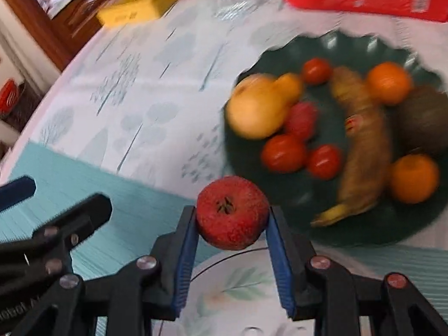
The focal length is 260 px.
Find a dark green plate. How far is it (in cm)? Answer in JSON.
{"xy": [298, 193], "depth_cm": 20.8}
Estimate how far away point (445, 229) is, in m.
0.159
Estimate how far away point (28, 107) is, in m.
1.047
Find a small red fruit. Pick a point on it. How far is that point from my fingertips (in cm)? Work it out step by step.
Where the fingertips would meet: pixel (234, 216), depth ≈ 12.9 cm
Small red fruit: pixel (232, 210), depth ≈ 10.6 cm
Forward = object depth - fingertip depth = 10.6 - 12.9 = -2.3 cm
Right of the fingertips ≈ -0.1 cm
Down from the fingertips ≈ -0.9 cm
Straight-line distance = sqrt(forward^2 + right^2 + down^2) = sqrt((-2.3)^2 + (-0.1)^2 + (-0.9)^2) = 2.5 cm
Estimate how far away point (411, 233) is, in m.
0.148
